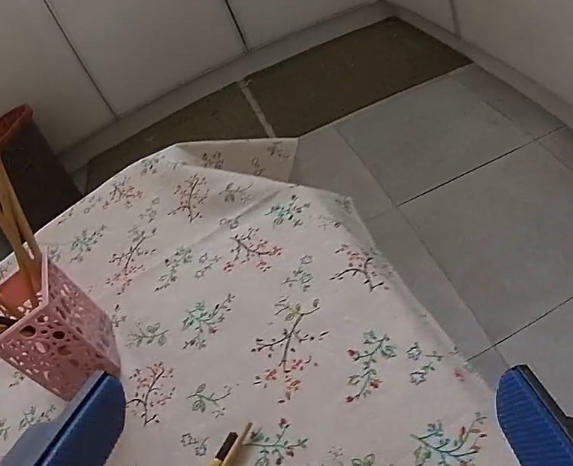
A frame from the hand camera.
Estimate the camera's range to the flowered tablecloth at pixel (320, 292). I need it in centimetres. Round it.

36

Estimate the camera's range to the pink basket at pixel (61, 337). I need it in centimetres. Round it.

33

Estimate the camera's range to pixel (252, 166). I need it in centimetres. Round it.

62

Estimate the camera's range to pixel (547, 307). I need it in centimetres. Round it.

54

Estimate the camera's range to pixel (404, 192). I need it in centimetres. Round it.

78

Estimate the camera's range to pixel (277, 323). I need it in centimetres. Round it.

35

